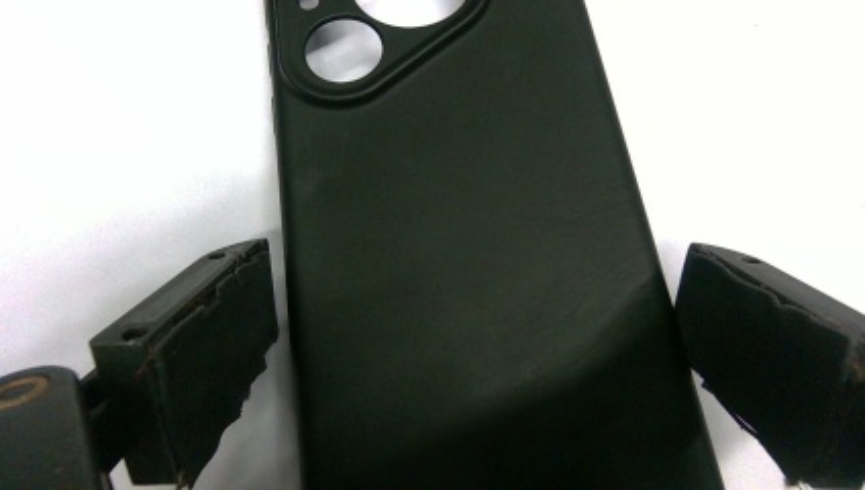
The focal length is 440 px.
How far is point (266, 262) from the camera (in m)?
0.08
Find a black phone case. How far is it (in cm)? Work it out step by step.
Position in the image: (494, 374)
Endpoints: (285, 260), (649, 232)
Apparent span = √((649 - 285)² + (260 - 232)²) = 365 px
Physical span ≈ 7.4 cm
Distance from the camera = focal length · physical span / apparent span = 440 · 7.4 / 365 = 8.9 cm
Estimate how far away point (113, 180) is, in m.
0.10
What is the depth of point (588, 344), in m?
0.09
